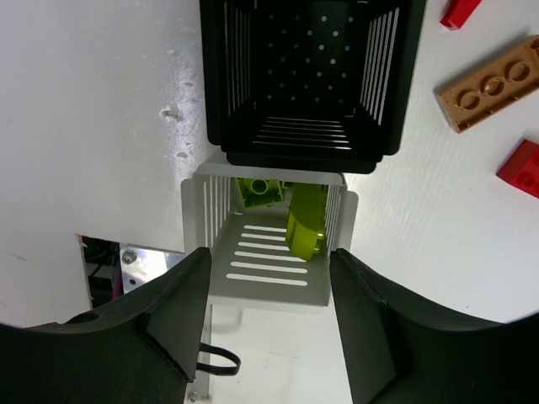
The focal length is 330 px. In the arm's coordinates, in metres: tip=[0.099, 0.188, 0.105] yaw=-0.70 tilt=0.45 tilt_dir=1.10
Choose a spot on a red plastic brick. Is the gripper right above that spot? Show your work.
Red plastic brick: at (519, 172)
Spot straight below the gripper: (285, 179)
Offset right in the image ≈ 0.163 m
Offset up in the image ≈ 0.008 m
Image right, in the arm's axes = (cos(yaw), sin(yaw)) = (cos(-0.70), sin(-0.70)) = (0.765, -0.644)
Image up, in the arm's axes = (-sin(yaw), cos(yaw)) = (0.644, 0.765)
Move = offset right × image right + offset up × image up = 0.163 × (0.765, -0.644) + 0.008 × (0.644, 0.765) = (0.130, -0.099) m
Target = tip + move = (0.099, 0.188) + (0.130, -0.099) = (0.229, 0.089) m
Length of the move = √(0.130² + (-0.099)²) = 0.163 m
Lined up (within 0.02 m)? 0.163 ≥ 0.02, so no
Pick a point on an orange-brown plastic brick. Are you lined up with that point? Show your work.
Orange-brown plastic brick: at (509, 77)
Spot straight below the gripper: (285, 179)
Offset right in the image ≈ 0.144 m
Offset up in the image ≈ 0.069 m
Image right, in the arm's axes = (cos(yaw), sin(yaw)) = (cos(-0.70), sin(-0.70)) = (0.765, -0.644)
Image up, in the arm's axes = (-sin(yaw), cos(yaw)) = (0.644, 0.765)
Move = offset right × image right + offset up × image up = 0.144 × (0.765, -0.644) + 0.069 × (0.644, 0.765) = (0.155, -0.040) m
Target = tip + move = (0.099, 0.188) + (0.155, -0.040) = (0.254, 0.148) m
Length of the move = √(0.155² + (-0.040)²) = 0.160 m
Lined up (within 0.02 m)? 0.160 ≥ 0.02, so no
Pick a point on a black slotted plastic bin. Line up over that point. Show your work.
Black slotted plastic bin: at (307, 79)
Spot straight below the gripper: (285, 179)
Offset right in the image ≈ 0.013 m
Offset up in the image ≈ 0.067 m
Image right, in the arm's axes = (cos(yaw), sin(yaw)) = (cos(-0.70), sin(-0.70)) = (0.765, -0.644)
Image up, in the arm's axes = (-sin(yaw), cos(yaw)) = (0.644, 0.765)
Move = offset right × image right + offset up × image up = 0.013 × (0.765, -0.644) + 0.067 × (0.644, 0.765) = (0.053, 0.043) m
Target = tip + move = (0.099, 0.188) + (0.053, 0.043) = (0.152, 0.231) m
Length of the move = √(0.053² + 0.043²) = 0.068 m
Lined up already (within 0.02 m)? 0.068 ≥ 0.02, so no
